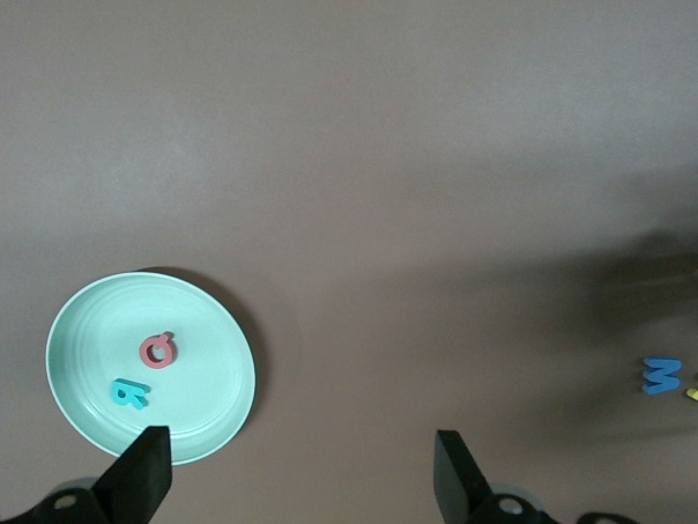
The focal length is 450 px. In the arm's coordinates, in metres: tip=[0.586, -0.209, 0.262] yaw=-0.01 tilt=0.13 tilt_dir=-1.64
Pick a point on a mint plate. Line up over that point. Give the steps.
Mint plate: at (84, 334)
Where the gripper would land: (323, 287)
Gap right in the picture ≈ -0.233 m
Gap up in the picture ≈ -0.042 m
Picture right, in the arm's axes = (cos(yaw), sin(yaw)) = (cos(-0.01), sin(-0.01)) = (1.000, -0.010)
Picture up, in the arm's axes = (-sin(yaw), cos(yaw)) = (0.010, 1.000)
Move = gap right · picture right + gap up · picture up = -0.233 · (1.000, -0.010) + (-0.042) · (0.010, 1.000) = (-0.233, -0.040) m
New position = tip + move = (0.586, -0.209) + (-0.233, -0.040) = (0.353, -0.249) m
Length of the move = √((-0.233)² + (-0.040)²) = 0.236 m
Already lined up (within 0.02 m)? 0.236 ≥ 0.02, so no
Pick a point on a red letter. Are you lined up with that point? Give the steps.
Red letter: at (155, 348)
Where the gripper would land: (323, 287)
Gap right in the picture ≈ -0.163 m
Gap up in the picture ≈ -0.056 m
Picture right, in the arm's axes = (cos(yaw), sin(yaw)) = (cos(-0.01), sin(-0.01)) = (1.000, -0.010)
Picture up, in the arm's axes = (-sin(yaw), cos(yaw)) = (0.010, 1.000)
Move = gap right · picture right + gap up · picture up = -0.163 · (1.000, -0.010) + (-0.056) · (0.010, 1.000) = (-0.164, -0.054) m
New position = tip + move = (0.586, -0.209) + (-0.164, -0.054) = (0.422, -0.263) m
Length of the move = √((-0.164)² + (-0.054)²) = 0.173 m
Lined up (within 0.02 m)? 0.173 ≥ 0.02, so no
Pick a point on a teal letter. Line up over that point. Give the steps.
Teal letter: at (130, 395)
Where the gripper would land: (323, 287)
Gap right in the picture ≈ -0.195 m
Gap up in the picture ≈ -0.105 m
Picture right, in the arm's axes = (cos(yaw), sin(yaw)) = (cos(-0.01), sin(-0.01)) = (1.000, -0.010)
Picture up, in the arm's axes = (-sin(yaw), cos(yaw)) = (0.010, 1.000)
Move = gap right · picture right + gap up · picture up = -0.195 · (1.000, -0.010) + (-0.105) · (0.010, 1.000) = (-0.196, -0.103) m
New position = tip + move = (0.586, -0.209) + (-0.196, -0.103) = (0.390, -0.312) m
Length of the move = √((-0.196)² + (-0.103)²) = 0.221 m
Already lined up (within 0.02 m)? 0.221 ≥ 0.02, so no
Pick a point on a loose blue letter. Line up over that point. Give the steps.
Loose blue letter: at (661, 375)
Where the gripper would land: (323, 287)
Gap right in the picture ≈ 0.334 m
Gap up in the picture ≈ -0.094 m
Picture right, in the arm's axes = (cos(yaw), sin(yaw)) = (cos(-0.01), sin(-0.01)) = (1.000, -0.010)
Picture up, in the arm's axes = (-sin(yaw), cos(yaw)) = (0.010, 1.000)
Move = gap right · picture right + gap up · picture up = 0.334 · (1.000, -0.010) + (-0.094) · (0.010, 1.000) = (0.333, -0.097) m
New position = tip + move = (0.586, -0.209) + (0.333, -0.097) = (0.919, -0.306) m
Length of the move = √(0.333² + (-0.097)²) = 0.347 m
Already lined up (within 0.02 m)? 0.347 ≥ 0.02, so no
